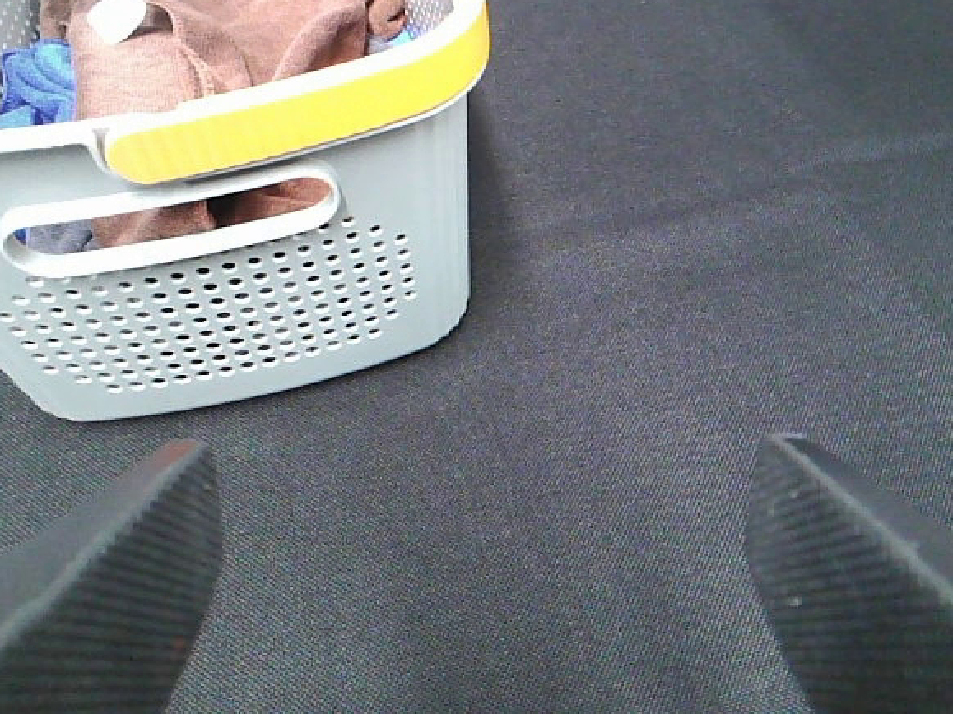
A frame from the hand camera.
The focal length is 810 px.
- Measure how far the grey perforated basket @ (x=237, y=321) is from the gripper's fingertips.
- Something like 27.0 cm.
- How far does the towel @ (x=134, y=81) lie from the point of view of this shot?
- It's 44.7 cm away.
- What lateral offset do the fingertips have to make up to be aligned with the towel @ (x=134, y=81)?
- It comes to 18.5 cm to the left.
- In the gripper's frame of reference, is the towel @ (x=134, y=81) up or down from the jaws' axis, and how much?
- The towel @ (x=134, y=81) is 1.7 cm up.
